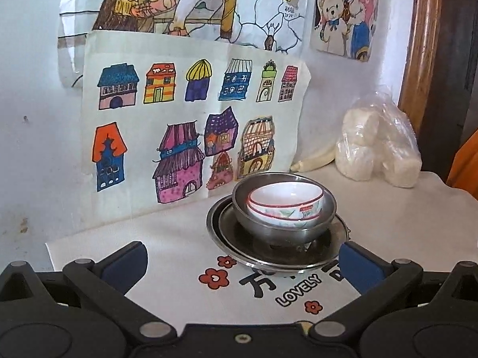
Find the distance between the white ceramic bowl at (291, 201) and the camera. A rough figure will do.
0.33 m
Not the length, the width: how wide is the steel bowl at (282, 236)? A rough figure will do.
0.12 m
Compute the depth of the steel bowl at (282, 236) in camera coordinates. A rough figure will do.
0.31 m
